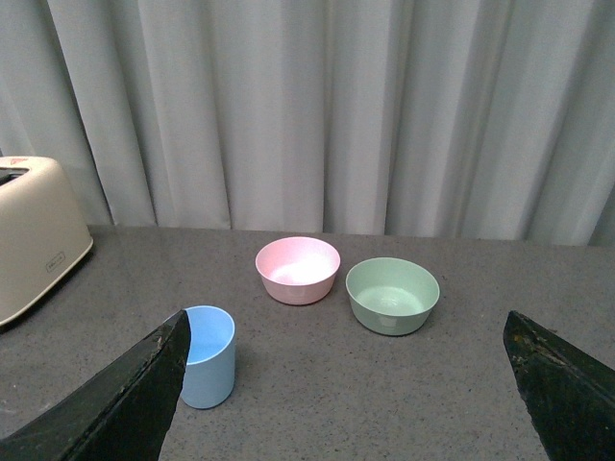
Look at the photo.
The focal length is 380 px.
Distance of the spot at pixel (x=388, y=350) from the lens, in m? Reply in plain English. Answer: The spot at pixel (x=388, y=350) is at a depth of 0.457 metres.
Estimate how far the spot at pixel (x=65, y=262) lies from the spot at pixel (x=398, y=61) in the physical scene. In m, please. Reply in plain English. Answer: The vector from the spot at pixel (x=398, y=61) to the spot at pixel (x=65, y=262) has a length of 0.578 metres.
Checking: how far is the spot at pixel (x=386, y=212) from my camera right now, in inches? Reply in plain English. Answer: The spot at pixel (x=386, y=212) is at a depth of 27.7 inches.
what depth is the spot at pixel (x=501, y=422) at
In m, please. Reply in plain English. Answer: The spot at pixel (x=501, y=422) lies at roughly 0.375 metres from the camera.
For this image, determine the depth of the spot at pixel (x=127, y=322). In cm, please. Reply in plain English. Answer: Measured from the camera, the spot at pixel (x=127, y=322) is 50.1 centimetres away.
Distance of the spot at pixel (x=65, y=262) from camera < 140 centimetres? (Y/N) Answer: Y.
